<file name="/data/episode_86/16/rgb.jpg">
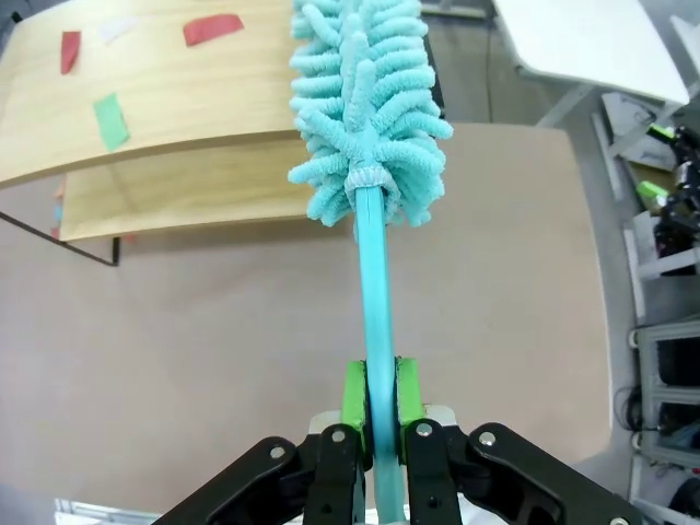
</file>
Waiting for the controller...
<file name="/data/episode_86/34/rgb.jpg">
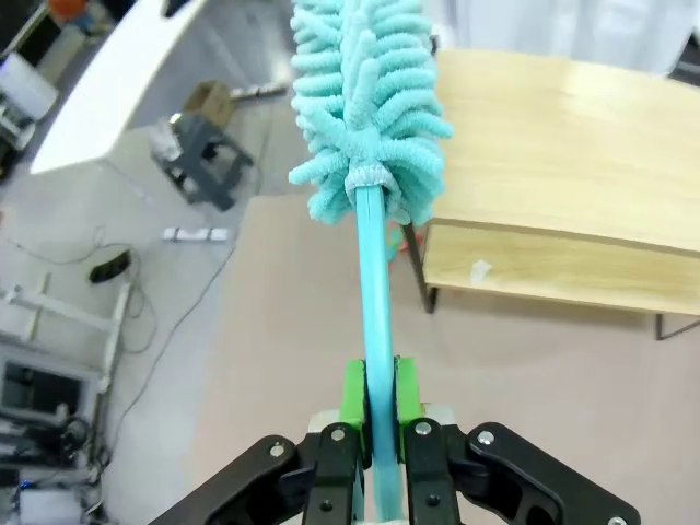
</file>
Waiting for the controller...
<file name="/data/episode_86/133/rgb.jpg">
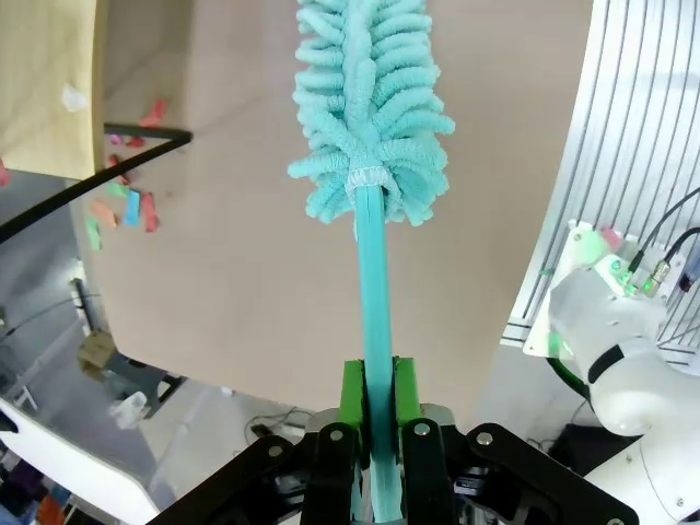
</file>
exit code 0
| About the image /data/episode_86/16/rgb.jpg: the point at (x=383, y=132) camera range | 13.4 centimeters |
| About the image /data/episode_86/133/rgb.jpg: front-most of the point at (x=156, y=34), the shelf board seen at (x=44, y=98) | the shelf board seen at (x=44, y=98) |
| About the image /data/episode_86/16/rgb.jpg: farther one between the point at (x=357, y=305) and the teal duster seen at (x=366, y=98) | the point at (x=357, y=305) |
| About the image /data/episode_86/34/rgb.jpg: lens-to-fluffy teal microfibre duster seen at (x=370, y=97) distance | 13.1 centimeters |
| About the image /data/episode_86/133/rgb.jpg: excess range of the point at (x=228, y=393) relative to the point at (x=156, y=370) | 40.2 centimeters |
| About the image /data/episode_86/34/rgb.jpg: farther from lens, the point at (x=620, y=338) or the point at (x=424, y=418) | the point at (x=620, y=338) |
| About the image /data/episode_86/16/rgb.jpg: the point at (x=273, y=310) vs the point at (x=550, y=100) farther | the point at (x=550, y=100) |
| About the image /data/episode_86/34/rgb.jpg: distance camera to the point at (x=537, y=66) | 33.1 centimeters |
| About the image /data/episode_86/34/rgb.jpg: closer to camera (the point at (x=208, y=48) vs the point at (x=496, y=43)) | the point at (x=496, y=43) |
